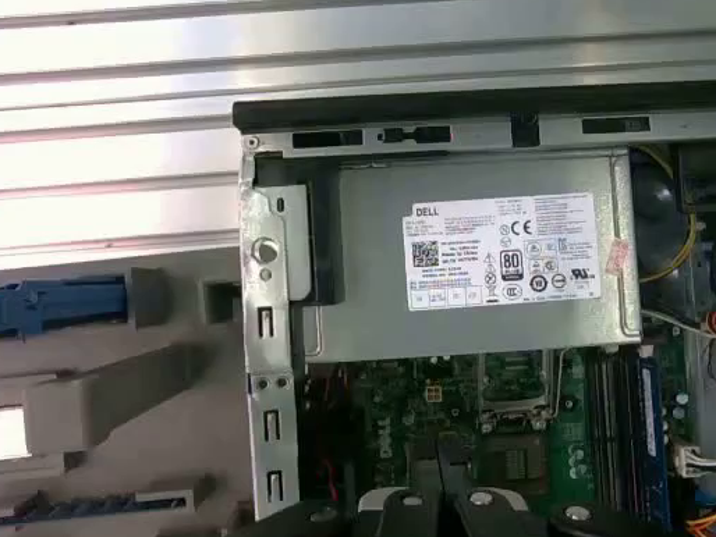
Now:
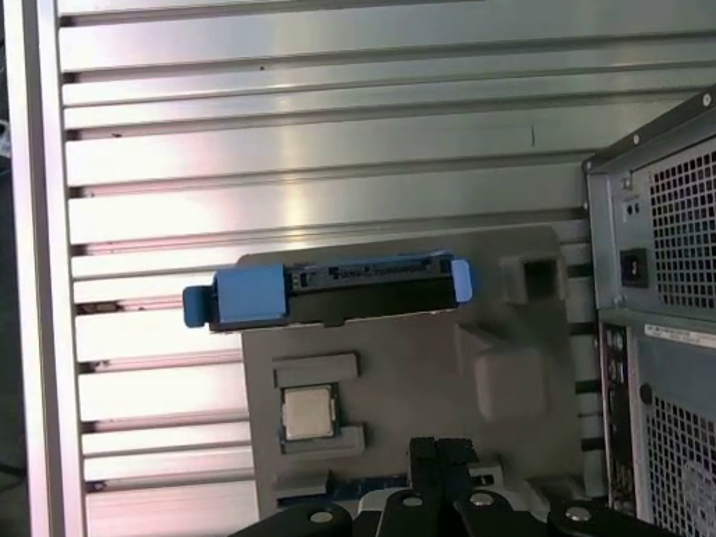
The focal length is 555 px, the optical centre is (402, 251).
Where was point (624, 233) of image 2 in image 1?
hidden
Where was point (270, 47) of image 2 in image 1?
out of view
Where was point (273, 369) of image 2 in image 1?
out of view
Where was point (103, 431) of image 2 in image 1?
out of view
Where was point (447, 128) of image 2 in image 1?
[169, 146]
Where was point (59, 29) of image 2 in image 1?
out of view
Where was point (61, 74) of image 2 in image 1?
out of view
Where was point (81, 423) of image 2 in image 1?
out of view
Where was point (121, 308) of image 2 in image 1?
out of view
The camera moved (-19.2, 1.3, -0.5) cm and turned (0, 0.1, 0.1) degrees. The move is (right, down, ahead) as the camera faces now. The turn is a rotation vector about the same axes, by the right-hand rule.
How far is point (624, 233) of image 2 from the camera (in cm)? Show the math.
In image 1: hidden, so can't triangulate
Estimated depth ≈ 35.4 cm
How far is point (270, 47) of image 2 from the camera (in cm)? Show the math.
In image 1: out of view, so can't triangulate
Estimated depth ≈ 38.3 cm
